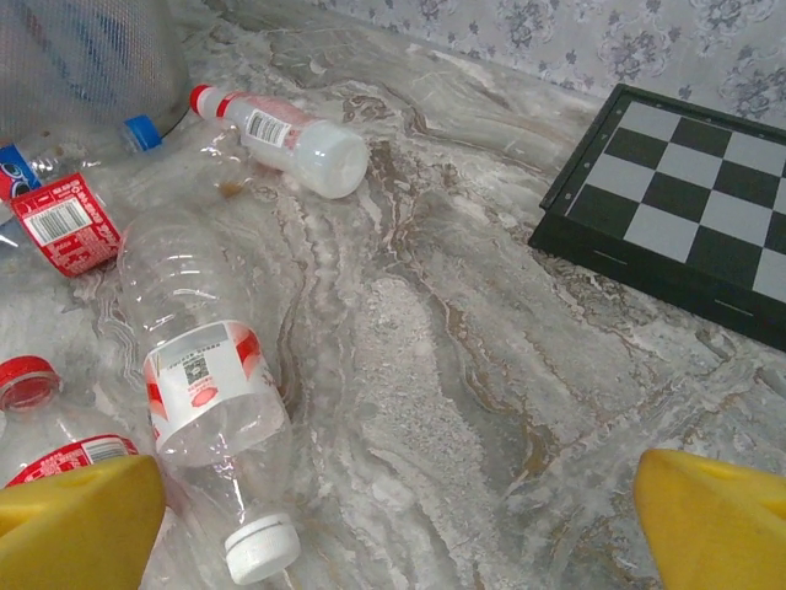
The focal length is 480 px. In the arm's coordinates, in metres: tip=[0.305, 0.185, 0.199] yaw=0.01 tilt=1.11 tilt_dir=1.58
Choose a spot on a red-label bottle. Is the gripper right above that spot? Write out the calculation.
Red-label bottle: at (203, 369)
Spot straight below the gripper: below the image
Gap right in the image ≈ -0.099 m
Gap up in the image ≈ 0.091 m
Image right, in the arm's axes = (cos(yaw), sin(yaw)) = (cos(0.01), sin(0.01)) = (1.000, 0.010)
Image up, in the arm's axes = (-sin(yaw), cos(yaw)) = (-0.010, 1.000)
Move = gap right * image right + gap up * image up = -0.099 * (1.000, 0.010) + 0.091 * (-0.010, 1.000) = (-0.100, 0.090) m
New position = tip + move = (0.305, 0.185) + (-0.100, 0.090) = (0.205, 0.275) m
Distance to move = sqrt((-0.100)^2 + 0.090^2) = 0.135 m
Lined up (within 0.02 m)? 0.135 >= 0.02, so no
